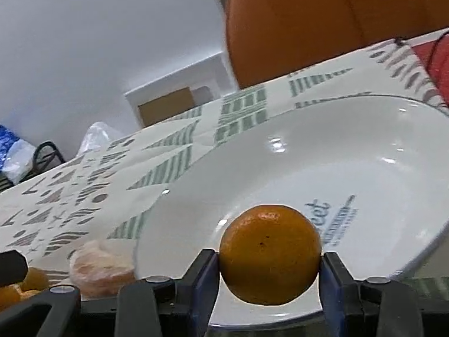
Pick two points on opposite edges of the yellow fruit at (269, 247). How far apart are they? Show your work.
Real size ≈ 3.1 cm
Edges: (269, 205), (269, 304)
Apparent size = 304 − 205 = 99 px
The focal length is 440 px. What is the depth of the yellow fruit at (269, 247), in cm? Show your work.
Distance from the camera = focal length × real size / apparent size = 440 × 3.1 / 99 = 13.8 cm
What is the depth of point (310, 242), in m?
0.131
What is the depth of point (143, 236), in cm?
26.8
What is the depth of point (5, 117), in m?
1.863
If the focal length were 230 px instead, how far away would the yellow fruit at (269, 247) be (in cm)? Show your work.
Distance from the camera = focal length × real size / apparent size = 230 × 3.1 / 99 = 7.2 cm
